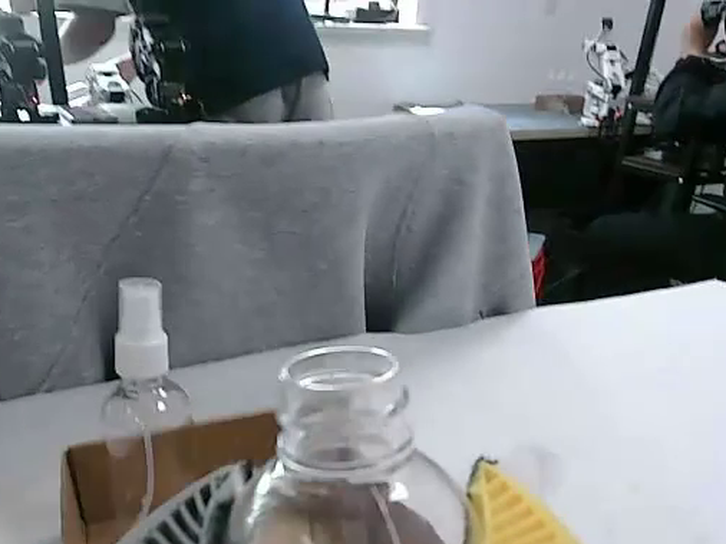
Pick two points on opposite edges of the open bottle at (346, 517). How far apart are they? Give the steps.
Physical size ≈ 3.5 cm
Endpoints: (244, 517), (465, 517)
Size in the image = 465 − 244 = 221 px
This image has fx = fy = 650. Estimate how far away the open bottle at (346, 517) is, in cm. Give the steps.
Distance from the camera = focal length × physical size ÷ size in the image = 650 × 3.5 ÷ 221 = 10.3 cm
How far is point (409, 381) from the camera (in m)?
0.453
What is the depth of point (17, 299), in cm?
44.5
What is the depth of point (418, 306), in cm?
56.3
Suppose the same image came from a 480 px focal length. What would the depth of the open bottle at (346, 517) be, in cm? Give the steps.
Distance from the camera = focal length × physical size ÷ size in the image = 480 × 3.5 ÷ 221 = 7.6 cm
